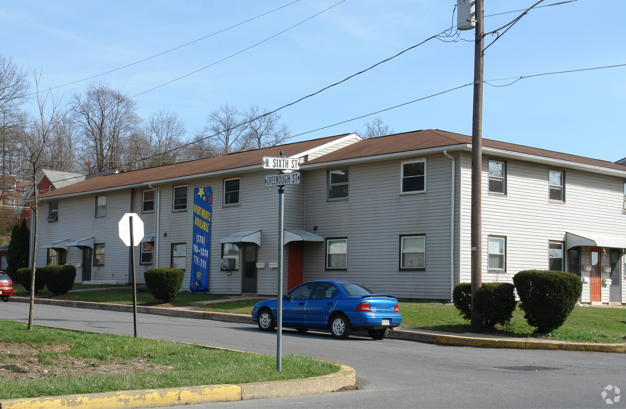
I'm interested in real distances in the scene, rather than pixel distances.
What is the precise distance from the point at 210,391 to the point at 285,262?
17559mm

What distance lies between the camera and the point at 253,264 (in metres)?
26.6

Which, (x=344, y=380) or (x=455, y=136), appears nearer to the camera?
(x=344, y=380)

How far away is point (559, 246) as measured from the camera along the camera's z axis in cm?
2436

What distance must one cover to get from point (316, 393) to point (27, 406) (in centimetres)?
363

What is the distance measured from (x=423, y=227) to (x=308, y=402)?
15.0 metres

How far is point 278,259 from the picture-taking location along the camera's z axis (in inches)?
340

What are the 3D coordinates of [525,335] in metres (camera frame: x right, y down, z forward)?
(5.13, 3.15, 15.08)

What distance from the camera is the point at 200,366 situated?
9.26 m

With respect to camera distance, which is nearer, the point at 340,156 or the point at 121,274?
the point at 340,156

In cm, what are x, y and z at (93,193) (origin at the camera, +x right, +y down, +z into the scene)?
(-1224, -63, 3481)

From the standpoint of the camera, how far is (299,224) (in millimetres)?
25875

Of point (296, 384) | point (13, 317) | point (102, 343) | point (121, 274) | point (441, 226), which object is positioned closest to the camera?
point (296, 384)

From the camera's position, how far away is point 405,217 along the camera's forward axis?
2262cm

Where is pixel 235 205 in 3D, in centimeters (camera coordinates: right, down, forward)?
(-338, 6, 2725)

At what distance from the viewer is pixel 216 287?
27.8 metres

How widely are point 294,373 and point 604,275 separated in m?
20.8

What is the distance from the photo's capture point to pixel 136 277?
32156 millimetres

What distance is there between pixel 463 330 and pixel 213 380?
30.5 feet

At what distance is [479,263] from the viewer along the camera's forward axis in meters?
15.5

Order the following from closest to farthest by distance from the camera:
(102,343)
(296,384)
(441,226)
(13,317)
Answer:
(296,384) < (102,343) < (13,317) < (441,226)

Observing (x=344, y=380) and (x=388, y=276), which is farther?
(x=388, y=276)

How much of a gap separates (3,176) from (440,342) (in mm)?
48688
